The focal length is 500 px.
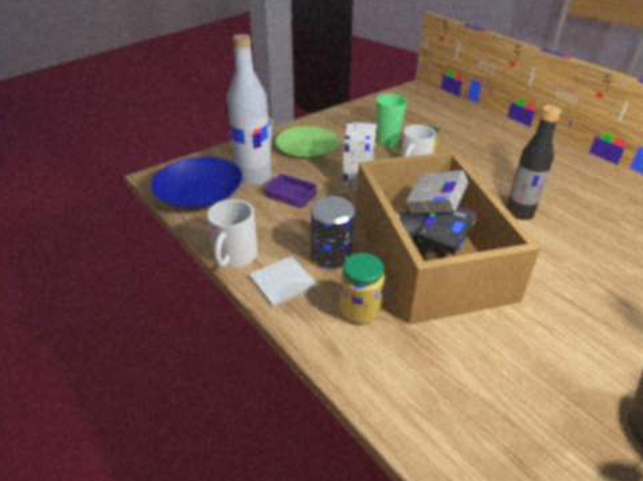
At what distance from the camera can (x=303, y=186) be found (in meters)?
1.061

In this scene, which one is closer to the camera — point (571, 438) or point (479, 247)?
point (571, 438)

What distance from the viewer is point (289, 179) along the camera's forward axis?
1.069m

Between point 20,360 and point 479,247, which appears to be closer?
point 479,247

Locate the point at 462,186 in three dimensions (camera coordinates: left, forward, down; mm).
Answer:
(-244, 842, -94)

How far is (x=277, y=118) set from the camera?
2247 mm

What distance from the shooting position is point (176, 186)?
1.055 meters

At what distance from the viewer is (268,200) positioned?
1.030m

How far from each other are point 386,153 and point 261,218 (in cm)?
37.6

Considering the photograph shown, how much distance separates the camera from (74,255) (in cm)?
194.5

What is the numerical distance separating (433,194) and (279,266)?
0.967 ft

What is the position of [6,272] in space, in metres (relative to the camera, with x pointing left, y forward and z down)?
(1.138, 1.878, 0.112)

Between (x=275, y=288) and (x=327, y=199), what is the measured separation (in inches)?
6.81

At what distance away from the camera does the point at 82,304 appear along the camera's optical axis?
175.7 cm

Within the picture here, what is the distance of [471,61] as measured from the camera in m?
1.358

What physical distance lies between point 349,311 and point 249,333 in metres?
0.955
